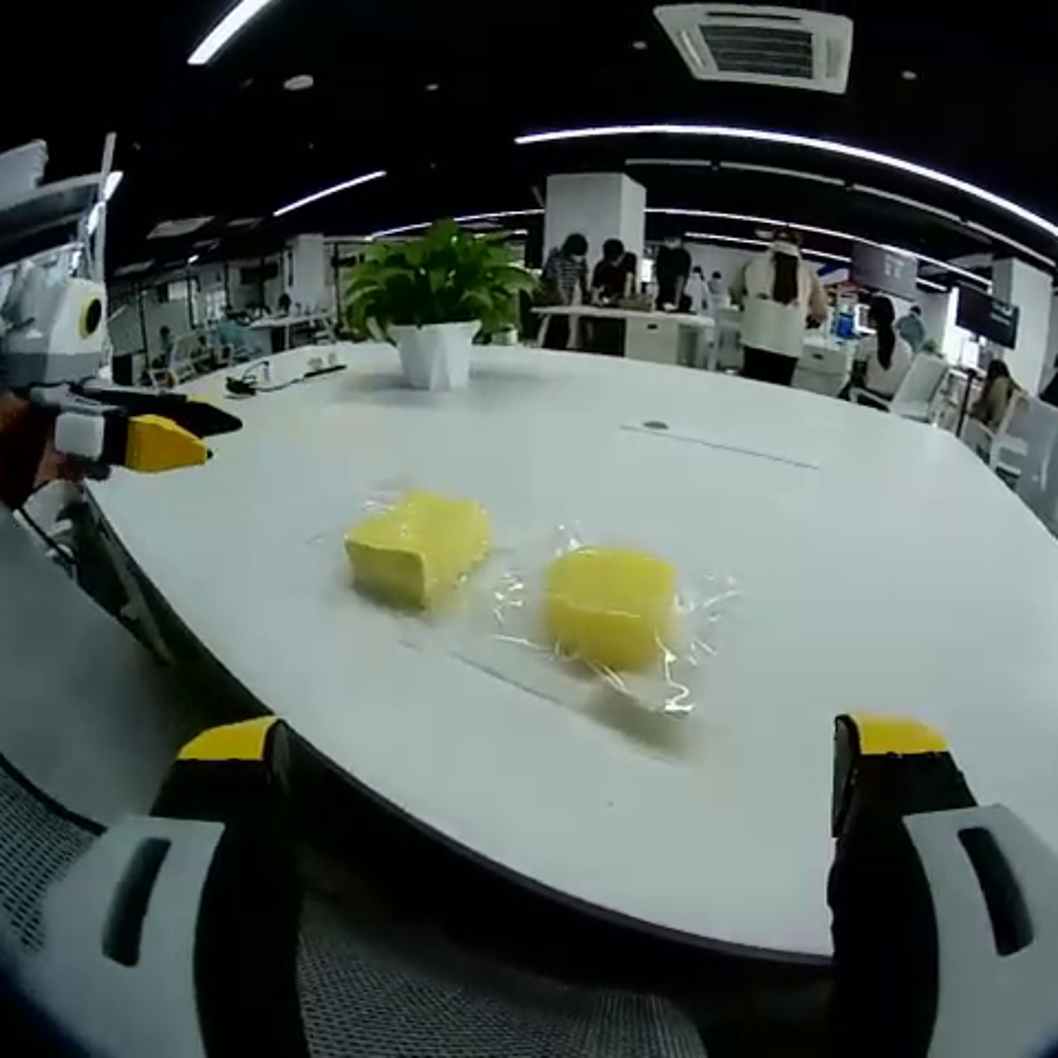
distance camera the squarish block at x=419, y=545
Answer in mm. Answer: 296 millimeters
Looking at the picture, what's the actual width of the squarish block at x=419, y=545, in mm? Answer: 96 millimeters
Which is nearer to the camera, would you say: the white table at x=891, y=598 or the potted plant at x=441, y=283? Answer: the white table
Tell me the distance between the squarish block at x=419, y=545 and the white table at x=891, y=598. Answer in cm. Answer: 37.0 centimeters
